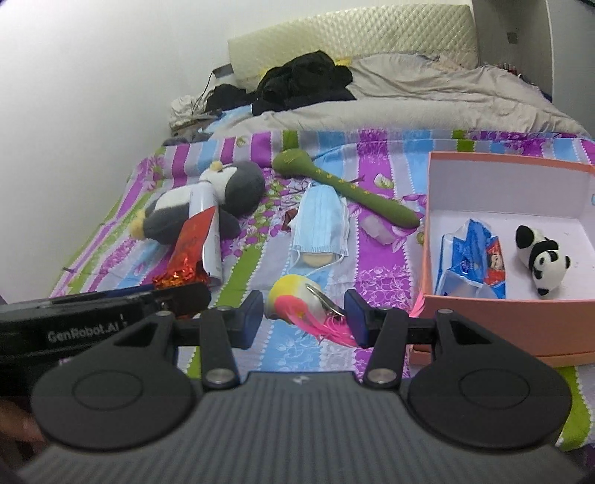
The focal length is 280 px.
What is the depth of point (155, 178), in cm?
92.9
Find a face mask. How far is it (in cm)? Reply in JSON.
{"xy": [319, 226], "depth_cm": 47.1}
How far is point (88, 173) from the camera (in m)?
1.088
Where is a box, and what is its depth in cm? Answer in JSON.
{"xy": [505, 192], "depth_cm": 38.1}
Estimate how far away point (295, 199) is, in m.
0.614
